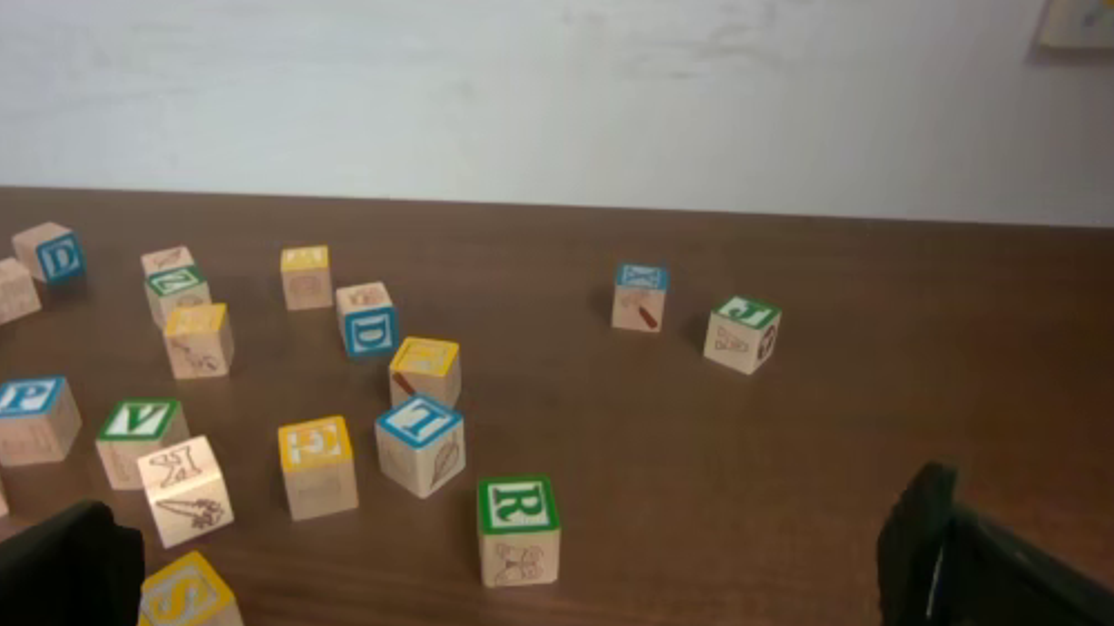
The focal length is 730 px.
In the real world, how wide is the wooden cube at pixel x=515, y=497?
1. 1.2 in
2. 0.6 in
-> 1. 1.2 in
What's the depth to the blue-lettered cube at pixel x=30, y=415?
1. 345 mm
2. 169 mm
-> 1. 345 mm
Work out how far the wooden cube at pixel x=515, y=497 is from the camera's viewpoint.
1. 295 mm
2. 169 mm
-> 1. 295 mm
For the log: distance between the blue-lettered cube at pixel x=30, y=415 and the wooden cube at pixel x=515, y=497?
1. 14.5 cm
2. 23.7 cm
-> 2. 23.7 cm
